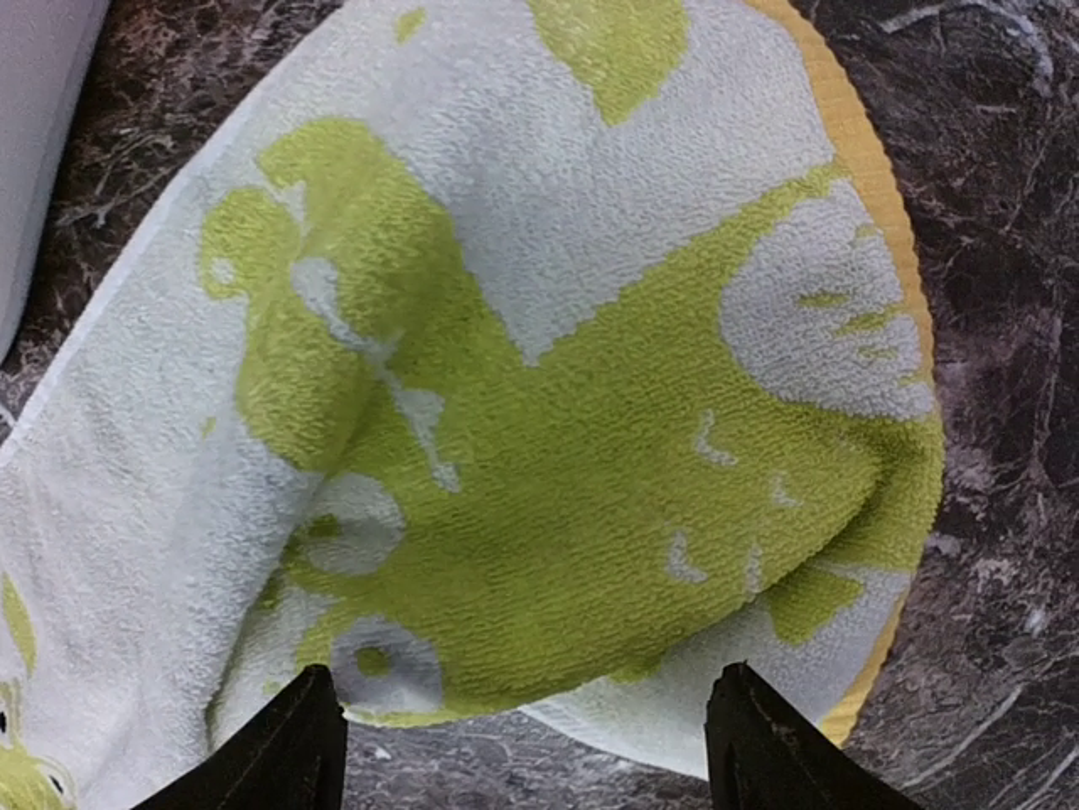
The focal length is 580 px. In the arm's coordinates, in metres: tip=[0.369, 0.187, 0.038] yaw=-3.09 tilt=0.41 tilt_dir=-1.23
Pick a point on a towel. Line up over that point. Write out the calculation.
Towel: at (496, 387)
Going straight down, the gripper lands at: (532, 671)
Gap right in the image ≈ -0.008 m
Gap up in the image ≈ 0.055 m
Image right, in the arm's axes = (cos(yaw), sin(yaw)) = (cos(-3.09), sin(-3.09)) = (-0.999, -0.052)
Image up, in the arm's axes = (-sin(yaw), cos(yaw)) = (0.052, -0.999)
Move = gap right × image right + gap up × image up = -0.008 × (-0.999, -0.052) + 0.055 × (0.052, -0.999) = (0.011, -0.055) m
Goal = tip + move = (0.369, 0.187) + (0.011, -0.055) = (0.380, 0.132) m
Distance to move = √(0.011² + (-0.055)²) = 0.056 m
Already lined up (within 0.02 m)? 0.056 ≥ 0.02, so no
